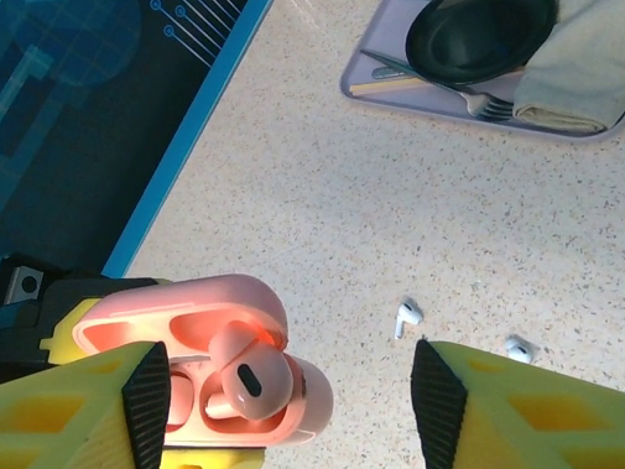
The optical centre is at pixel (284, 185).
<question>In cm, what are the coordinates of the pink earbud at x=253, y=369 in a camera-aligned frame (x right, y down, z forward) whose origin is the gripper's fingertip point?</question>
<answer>-0.8, 0.4, 0.9</answer>
